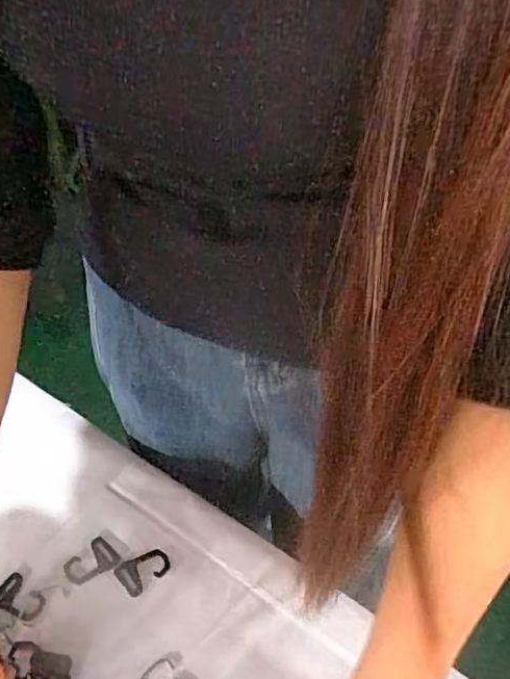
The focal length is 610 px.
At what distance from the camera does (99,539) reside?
485 millimetres

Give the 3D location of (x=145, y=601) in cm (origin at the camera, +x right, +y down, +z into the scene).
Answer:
(-8.6, 20.7, 45.4)

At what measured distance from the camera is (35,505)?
19.99 inches

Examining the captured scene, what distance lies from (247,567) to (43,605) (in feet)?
0.539

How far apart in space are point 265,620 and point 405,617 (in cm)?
17.9

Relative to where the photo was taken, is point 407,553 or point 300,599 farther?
point 300,599

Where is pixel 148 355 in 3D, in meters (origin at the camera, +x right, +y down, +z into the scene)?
(-0.080, 0.013, 0.455)

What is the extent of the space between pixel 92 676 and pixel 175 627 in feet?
0.231

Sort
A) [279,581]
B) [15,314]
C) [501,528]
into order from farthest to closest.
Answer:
1. [279,581]
2. [15,314]
3. [501,528]

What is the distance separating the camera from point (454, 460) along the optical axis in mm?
295

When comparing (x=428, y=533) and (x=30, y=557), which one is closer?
(x=428, y=533)

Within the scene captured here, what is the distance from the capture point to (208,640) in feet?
1.427

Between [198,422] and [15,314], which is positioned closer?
[15,314]

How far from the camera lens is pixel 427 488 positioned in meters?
0.304

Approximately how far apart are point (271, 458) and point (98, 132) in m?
0.293

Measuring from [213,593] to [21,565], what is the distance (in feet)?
0.524

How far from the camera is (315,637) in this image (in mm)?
435

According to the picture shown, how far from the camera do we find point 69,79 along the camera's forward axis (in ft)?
1.612

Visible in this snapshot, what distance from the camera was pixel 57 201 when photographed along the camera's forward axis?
0.546 m

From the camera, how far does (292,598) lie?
17.98 inches

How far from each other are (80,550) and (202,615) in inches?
4.54

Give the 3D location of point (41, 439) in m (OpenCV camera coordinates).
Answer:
(-0.196, 0.092, 0.541)

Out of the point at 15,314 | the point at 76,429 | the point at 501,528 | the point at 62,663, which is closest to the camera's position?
the point at 501,528
